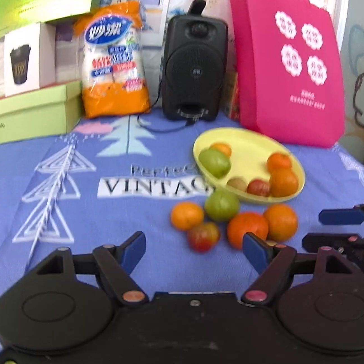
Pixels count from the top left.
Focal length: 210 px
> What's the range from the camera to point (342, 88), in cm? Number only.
38.9
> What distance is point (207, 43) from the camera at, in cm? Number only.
34.3
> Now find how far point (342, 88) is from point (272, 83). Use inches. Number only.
9.9
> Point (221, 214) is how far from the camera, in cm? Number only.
20.9
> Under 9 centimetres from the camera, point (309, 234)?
No
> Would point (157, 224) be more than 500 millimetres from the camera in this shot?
No
